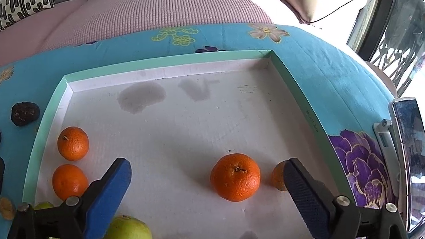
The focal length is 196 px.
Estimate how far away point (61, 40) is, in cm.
36.4
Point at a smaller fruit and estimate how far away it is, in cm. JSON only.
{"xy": [277, 176], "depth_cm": 14.6}
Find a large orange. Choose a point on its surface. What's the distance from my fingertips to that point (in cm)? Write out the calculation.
Where the fingertips would meet: pixel (207, 159), depth ~ 12.9 cm
Large orange: pixel (234, 177), depth ~ 13.4 cm
Ahead = object depth - fingertip depth = 13.4 - 12.9 = 0.5 cm
Right of the fingertips ~ 2.0 cm
Down from the fingertips ~ 1.5 cm
Total distance = sqrt(ahead**2 + right**2 + down**2) = sqrt(0.5**2 + 2.0**2 + 1.5**2) = 2.5 cm
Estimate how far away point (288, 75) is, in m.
0.218
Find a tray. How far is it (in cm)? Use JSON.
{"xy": [172, 66], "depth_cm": 24.2}
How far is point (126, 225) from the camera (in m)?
0.105
